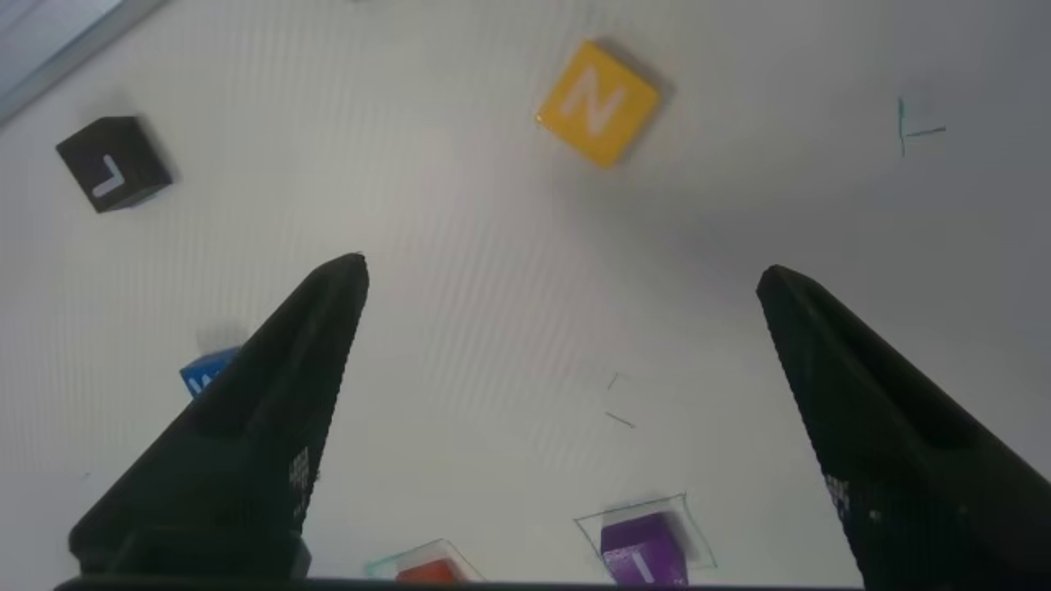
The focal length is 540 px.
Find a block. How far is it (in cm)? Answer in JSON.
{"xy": [600, 104], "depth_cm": 16.9}
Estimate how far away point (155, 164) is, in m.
0.217
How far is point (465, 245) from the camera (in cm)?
21.1
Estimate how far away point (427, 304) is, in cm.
22.3
